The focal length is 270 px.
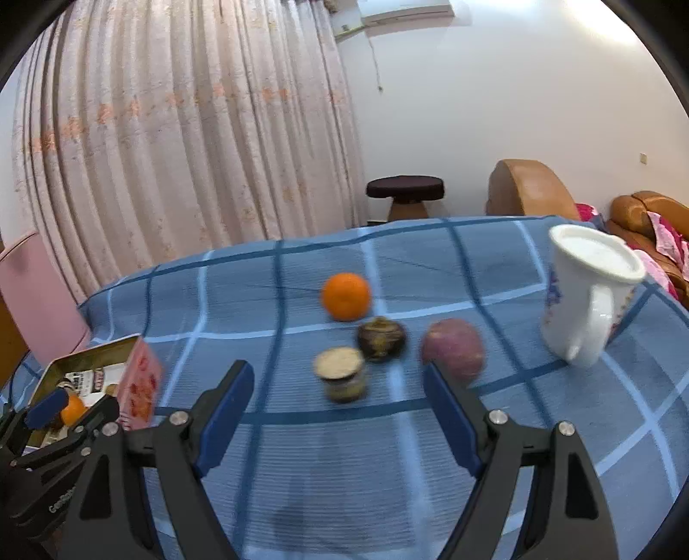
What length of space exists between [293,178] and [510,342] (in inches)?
66.37

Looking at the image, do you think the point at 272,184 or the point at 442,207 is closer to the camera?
the point at 272,184

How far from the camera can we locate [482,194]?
1995mm

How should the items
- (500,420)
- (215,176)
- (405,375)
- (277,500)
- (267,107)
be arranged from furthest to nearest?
(267,107) → (215,176) → (405,375) → (277,500) → (500,420)

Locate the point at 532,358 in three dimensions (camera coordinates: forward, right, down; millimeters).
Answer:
(176, 168, 54)

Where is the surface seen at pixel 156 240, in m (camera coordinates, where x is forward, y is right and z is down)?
(0.953, -0.791, -0.241)

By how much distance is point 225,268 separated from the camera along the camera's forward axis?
1.014 feet

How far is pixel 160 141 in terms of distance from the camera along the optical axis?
0.844m

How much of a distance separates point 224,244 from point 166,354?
3.790 feet

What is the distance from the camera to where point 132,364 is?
18.3cm

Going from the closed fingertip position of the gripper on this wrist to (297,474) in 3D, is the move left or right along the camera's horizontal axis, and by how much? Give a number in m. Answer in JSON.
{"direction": "left", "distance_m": 0.026}

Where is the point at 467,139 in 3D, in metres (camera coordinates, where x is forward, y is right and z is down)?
(1.779, 1.130, -1.338)

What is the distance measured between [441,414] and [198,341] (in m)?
0.265

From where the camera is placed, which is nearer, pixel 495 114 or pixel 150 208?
pixel 150 208

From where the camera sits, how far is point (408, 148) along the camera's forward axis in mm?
2079

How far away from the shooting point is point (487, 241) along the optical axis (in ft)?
0.889

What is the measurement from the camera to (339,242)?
30.6cm

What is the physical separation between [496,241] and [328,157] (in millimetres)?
1943

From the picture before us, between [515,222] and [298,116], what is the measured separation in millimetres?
1797

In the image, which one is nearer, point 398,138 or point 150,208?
point 150,208

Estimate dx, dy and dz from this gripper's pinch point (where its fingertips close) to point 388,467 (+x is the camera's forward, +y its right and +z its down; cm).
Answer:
(0.4, 3.0, 6.8)

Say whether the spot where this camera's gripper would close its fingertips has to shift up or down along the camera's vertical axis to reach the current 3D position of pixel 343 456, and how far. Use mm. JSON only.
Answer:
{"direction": "down", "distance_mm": 66}

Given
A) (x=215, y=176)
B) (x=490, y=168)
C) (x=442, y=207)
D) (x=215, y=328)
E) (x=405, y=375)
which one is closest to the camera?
(x=405, y=375)

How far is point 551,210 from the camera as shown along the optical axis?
762 millimetres

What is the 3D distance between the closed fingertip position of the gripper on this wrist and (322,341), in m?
0.119

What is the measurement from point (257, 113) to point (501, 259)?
60.73 inches

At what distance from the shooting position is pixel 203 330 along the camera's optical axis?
28.2 cm
